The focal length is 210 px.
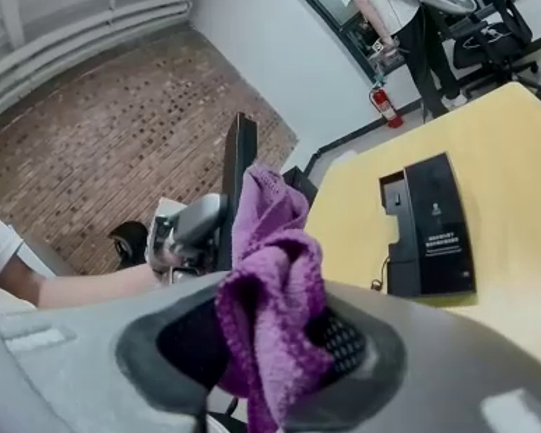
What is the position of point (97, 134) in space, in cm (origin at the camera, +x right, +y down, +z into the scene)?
(-129.2, -55.4, 120.7)

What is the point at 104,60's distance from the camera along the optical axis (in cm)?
121.7

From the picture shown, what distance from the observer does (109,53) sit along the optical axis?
1.243 meters

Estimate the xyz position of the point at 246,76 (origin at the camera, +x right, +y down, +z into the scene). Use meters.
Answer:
(-0.274, -1.612, 2.078)

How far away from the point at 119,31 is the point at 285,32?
155.5 cm

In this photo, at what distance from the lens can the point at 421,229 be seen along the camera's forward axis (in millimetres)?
235

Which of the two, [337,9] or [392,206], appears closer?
[392,206]

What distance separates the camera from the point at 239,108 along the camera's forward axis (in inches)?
80.01

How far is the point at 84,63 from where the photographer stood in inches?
43.92

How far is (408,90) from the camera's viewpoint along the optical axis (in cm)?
143.0

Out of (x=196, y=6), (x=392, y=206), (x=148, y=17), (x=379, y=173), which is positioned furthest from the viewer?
(x=196, y=6)

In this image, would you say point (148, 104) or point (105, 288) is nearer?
point (105, 288)

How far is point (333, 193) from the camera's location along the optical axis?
1.880 feet

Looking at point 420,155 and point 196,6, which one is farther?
point 196,6

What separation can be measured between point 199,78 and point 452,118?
2.162 meters

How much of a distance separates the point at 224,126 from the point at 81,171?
1296 mm

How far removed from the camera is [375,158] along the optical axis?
1.739ft

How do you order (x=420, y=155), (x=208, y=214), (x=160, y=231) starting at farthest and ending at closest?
(x=420, y=155), (x=160, y=231), (x=208, y=214)

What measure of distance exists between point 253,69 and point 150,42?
1.155m

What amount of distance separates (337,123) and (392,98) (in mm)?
652

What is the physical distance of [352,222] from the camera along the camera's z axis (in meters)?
0.438

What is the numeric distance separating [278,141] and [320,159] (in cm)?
54.5

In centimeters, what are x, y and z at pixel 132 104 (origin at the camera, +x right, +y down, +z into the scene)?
(-115.0, -88.4, 137.3)
